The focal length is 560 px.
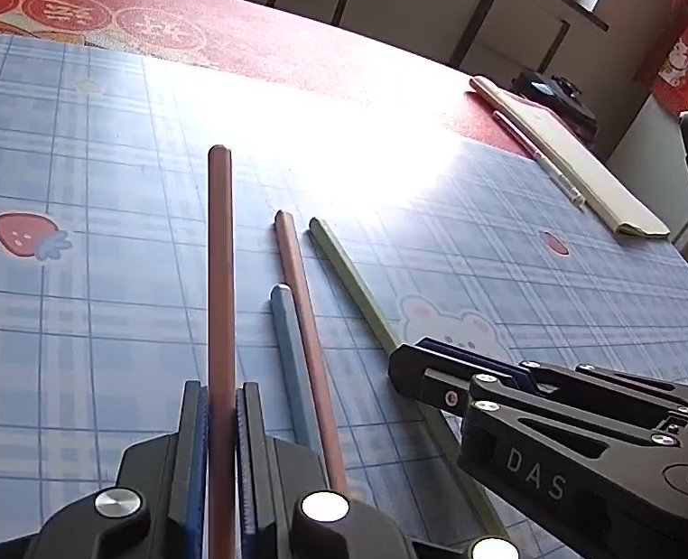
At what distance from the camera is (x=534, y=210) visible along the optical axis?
1.400 ft

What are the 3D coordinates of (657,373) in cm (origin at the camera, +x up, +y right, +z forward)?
(-6.5, 22.2, 34.0)

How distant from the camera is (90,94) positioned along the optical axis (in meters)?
0.263

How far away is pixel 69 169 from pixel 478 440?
191 mm

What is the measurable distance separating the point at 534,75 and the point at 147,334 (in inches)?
57.71

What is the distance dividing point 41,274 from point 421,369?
0.139 meters

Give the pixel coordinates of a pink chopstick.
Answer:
[219,268]

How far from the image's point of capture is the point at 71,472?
5.09 inches

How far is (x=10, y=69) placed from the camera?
0.246 meters

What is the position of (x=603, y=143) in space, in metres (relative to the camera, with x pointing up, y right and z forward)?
(0.496, 1.026, 1.942)

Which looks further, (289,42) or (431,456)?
(289,42)

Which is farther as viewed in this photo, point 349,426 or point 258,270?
point 258,270

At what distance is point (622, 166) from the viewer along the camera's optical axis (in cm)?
181.5

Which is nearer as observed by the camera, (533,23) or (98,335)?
(98,335)

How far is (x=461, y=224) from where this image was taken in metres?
0.345

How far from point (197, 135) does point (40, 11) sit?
0.587 ft

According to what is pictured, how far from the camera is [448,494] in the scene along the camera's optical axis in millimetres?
187

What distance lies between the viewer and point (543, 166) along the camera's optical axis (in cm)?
52.8
